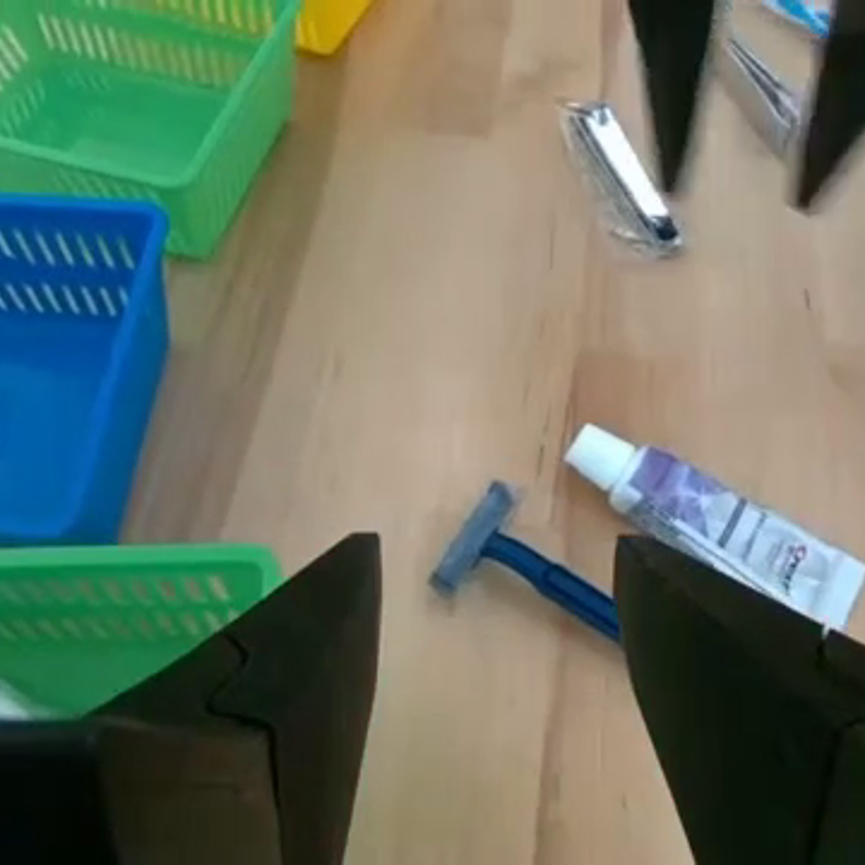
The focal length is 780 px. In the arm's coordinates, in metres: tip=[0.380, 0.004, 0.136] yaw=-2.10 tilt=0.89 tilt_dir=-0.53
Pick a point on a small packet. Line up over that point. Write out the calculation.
Small packet: pixel (623, 176)
Going straight down, the gripper lands at: (467, 748)
Offset right in the image: about 0.070 m
Offset up in the image: about 0.223 m
Image right, in the arm's axes = (cos(yaw), sin(yaw)) = (cos(-2.10), sin(-2.10)) = (-0.505, -0.863)
Image up, in the arm's axes = (-sin(yaw), cos(yaw)) = (0.863, -0.505)
Move = offset right * image right + offset up * image up = 0.070 * (-0.505, -0.863) + 0.223 * (0.863, -0.505) = (0.157, -0.173) m
Target = tip + move = (0.380, 0.004) + (0.157, -0.173) = (0.537, -0.169) m
Length of the move = sqrt(0.157^2 + (-0.173)^2) = 0.234 m
Lined up before moving (within 0.02 m)? 0.234 >= 0.02, so no
